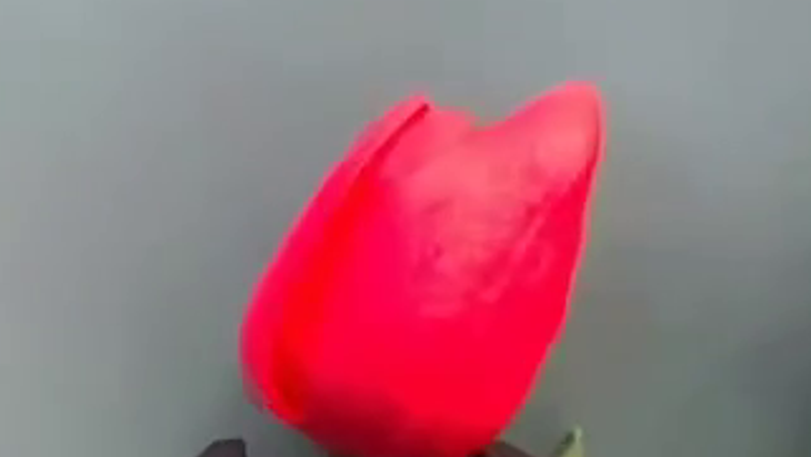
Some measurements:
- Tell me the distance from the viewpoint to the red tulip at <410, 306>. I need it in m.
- 0.095 m
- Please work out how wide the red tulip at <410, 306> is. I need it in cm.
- 3.3 cm
